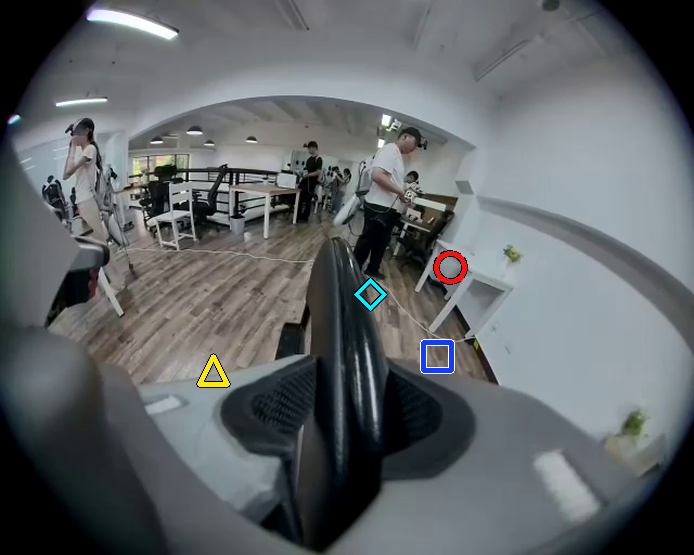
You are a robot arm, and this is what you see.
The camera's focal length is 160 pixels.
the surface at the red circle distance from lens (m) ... 2.41
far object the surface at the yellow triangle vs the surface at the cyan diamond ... surface at the cyan diamond
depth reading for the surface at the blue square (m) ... 1.33
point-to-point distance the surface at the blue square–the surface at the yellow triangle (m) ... 1.78
